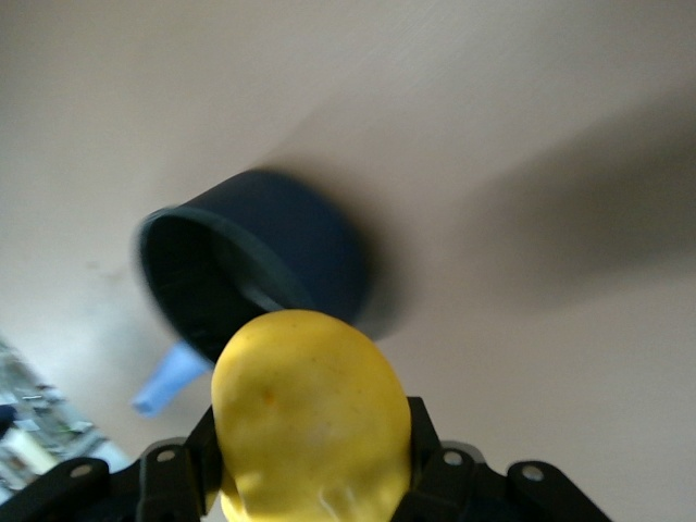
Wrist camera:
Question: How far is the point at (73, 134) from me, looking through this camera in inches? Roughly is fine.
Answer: About 17 inches.

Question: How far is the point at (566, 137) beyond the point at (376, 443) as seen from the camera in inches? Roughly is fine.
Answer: 4 inches behind.

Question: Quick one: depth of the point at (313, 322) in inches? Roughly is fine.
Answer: Somewhere near 5 inches.

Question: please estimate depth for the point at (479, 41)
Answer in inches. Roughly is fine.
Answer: Roughly 8 inches from the viewpoint.

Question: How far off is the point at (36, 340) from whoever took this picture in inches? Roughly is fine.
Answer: It's about 35 inches away.

